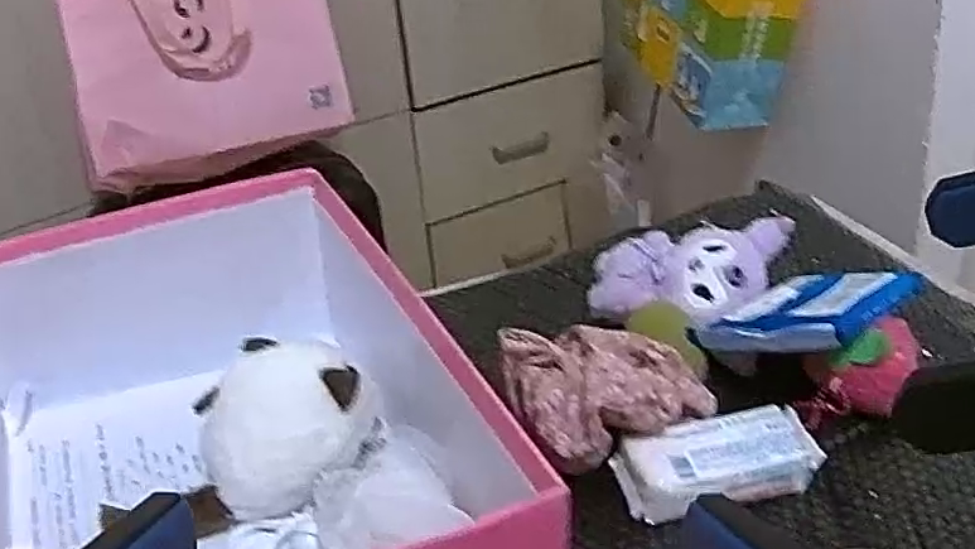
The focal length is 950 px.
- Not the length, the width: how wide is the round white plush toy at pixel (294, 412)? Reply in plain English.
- A gripper closing on the round white plush toy at pixel (294, 412) needs an opening of about 3.2 inches.
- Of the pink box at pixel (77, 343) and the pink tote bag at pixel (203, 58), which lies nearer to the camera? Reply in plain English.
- Out of the pink box at pixel (77, 343) and the pink tote bag at pixel (203, 58), closest to the camera is the pink box.
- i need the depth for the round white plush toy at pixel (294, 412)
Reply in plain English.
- The distance between the lens and the round white plush toy at pixel (294, 412) is 15.4 inches.
